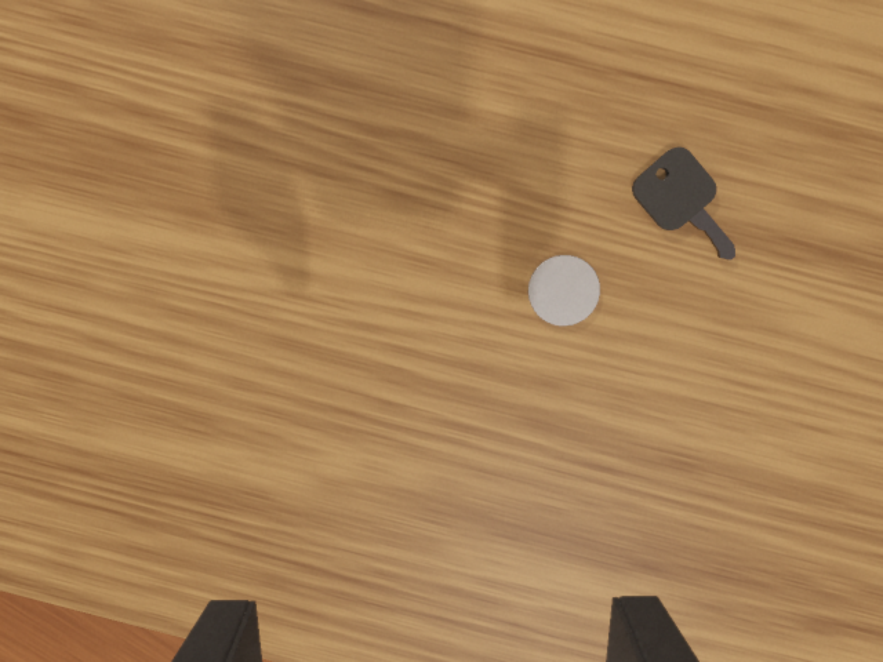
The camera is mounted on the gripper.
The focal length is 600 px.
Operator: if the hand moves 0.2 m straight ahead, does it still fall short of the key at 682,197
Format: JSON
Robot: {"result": false}
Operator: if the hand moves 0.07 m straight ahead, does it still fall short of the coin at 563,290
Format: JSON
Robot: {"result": true}
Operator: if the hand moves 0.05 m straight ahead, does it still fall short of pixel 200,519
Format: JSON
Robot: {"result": true}
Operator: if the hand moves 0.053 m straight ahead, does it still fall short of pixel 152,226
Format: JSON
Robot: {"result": true}
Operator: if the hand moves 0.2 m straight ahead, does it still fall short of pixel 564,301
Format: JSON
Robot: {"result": false}
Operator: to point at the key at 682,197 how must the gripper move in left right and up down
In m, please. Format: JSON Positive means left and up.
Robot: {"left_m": -0.081, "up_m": 0.072}
